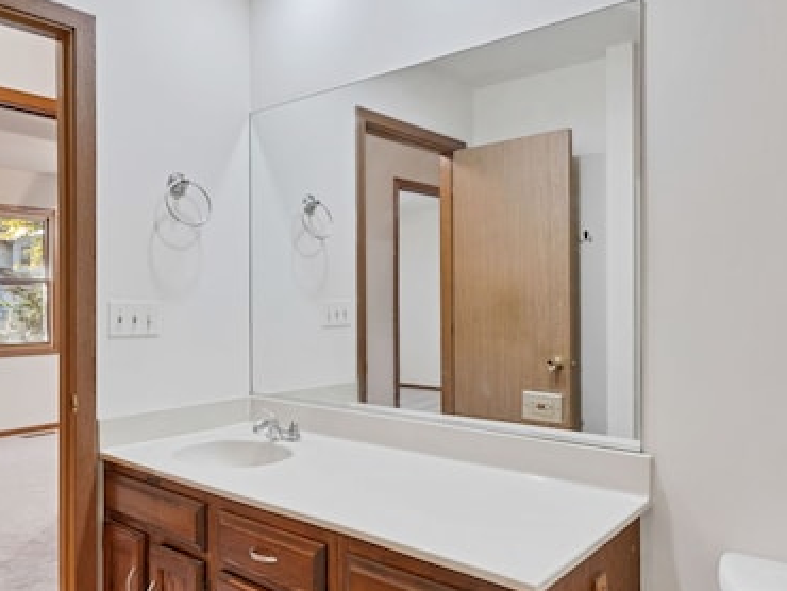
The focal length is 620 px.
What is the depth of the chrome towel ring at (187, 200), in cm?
221.1
